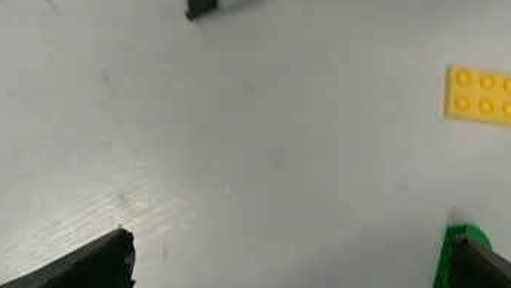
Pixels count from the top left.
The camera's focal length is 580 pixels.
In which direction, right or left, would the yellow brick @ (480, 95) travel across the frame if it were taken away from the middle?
right

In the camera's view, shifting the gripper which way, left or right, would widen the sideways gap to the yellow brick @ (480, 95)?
left

